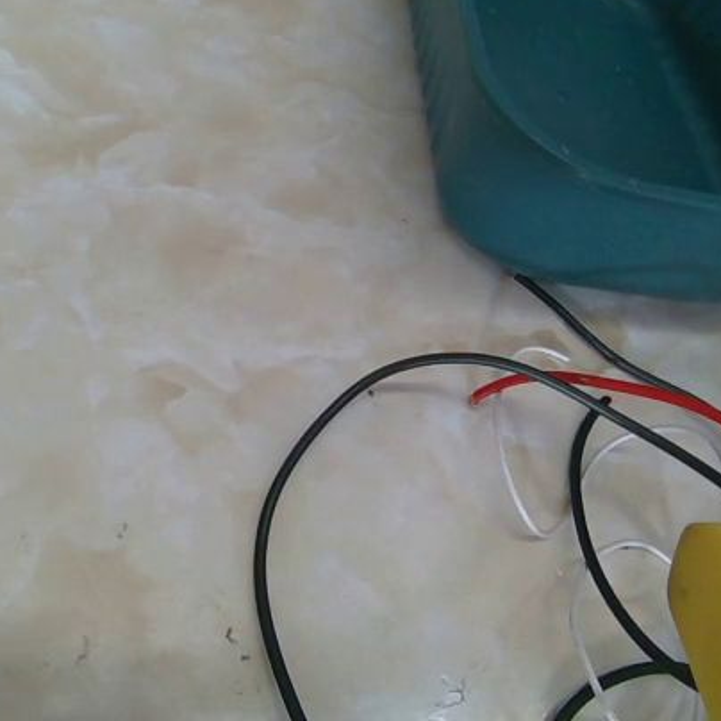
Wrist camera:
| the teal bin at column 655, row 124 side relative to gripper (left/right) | right |
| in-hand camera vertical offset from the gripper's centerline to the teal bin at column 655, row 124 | up 0.1 in |
